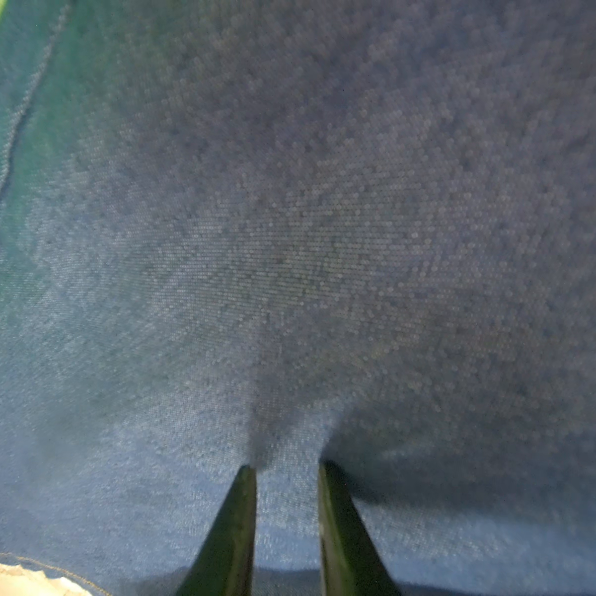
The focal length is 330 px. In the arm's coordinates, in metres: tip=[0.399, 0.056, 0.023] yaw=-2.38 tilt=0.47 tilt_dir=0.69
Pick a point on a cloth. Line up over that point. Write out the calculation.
Cloth: at (400, 239)
Going straight down, the gripper lands at: (291, 467)
Gap right in the picture: about 0.021 m
Gap up in the picture: about 0.067 m
Picture right, in the arm's axes = (cos(yaw), sin(yaw)) = (cos(-2.38), sin(-2.38)) = (-0.724, -0.690)
Picture up, in the arm's axes = (-sin(yaw), cos(yaw)) = (0.690, -0.724)
Move = gap right * picture right + gap up * picture up = 0.021 * (-0.724, -0.690) + 0.067 * (0.690, -0.724) = (0.031, -0.063) m
Goal = tip + move = (0.399, 0.056) + (0.031, -0.063) = (0.430, -0.007) m
Length of the move = sqrt(0.031^2 + (-0.063)^2) = 0.070 m
Already lined up (within 0.02 m)? 0.070 >= 0.02, so no
